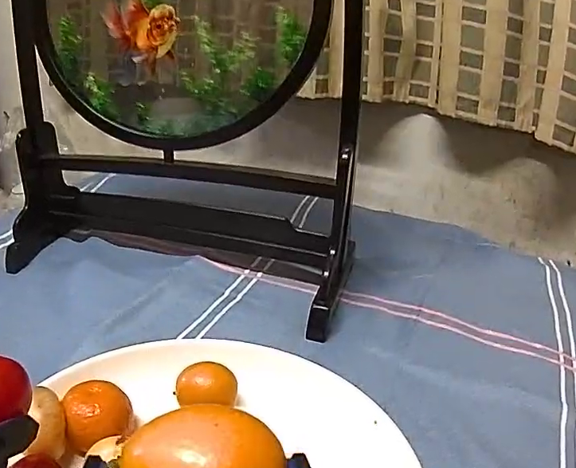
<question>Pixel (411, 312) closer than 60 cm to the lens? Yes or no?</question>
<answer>yes</answer>
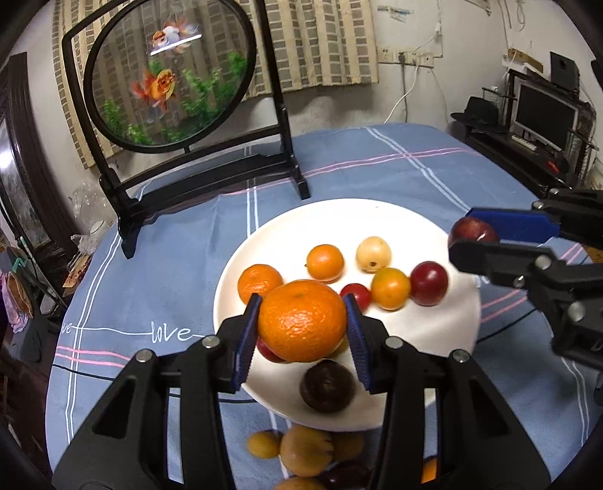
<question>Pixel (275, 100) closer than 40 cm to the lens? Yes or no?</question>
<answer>yes</answer>
